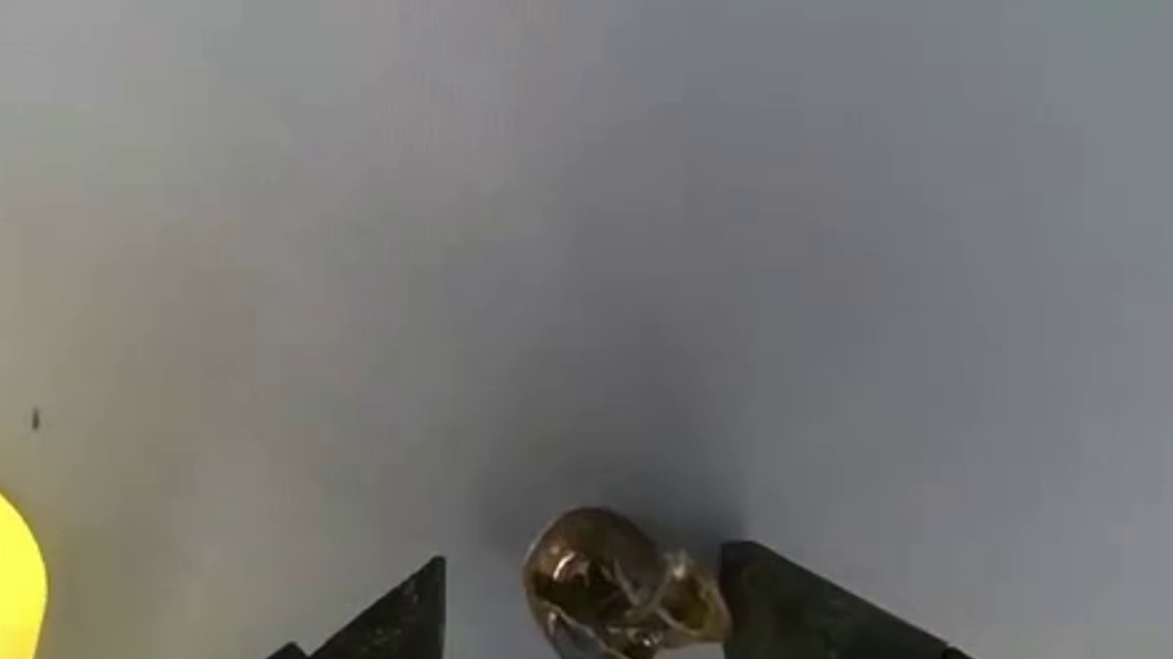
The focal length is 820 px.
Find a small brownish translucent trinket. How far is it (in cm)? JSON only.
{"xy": [612, 592], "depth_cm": 10.8}
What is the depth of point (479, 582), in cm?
11.8
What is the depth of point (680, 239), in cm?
9.4
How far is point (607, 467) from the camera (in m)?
0.108
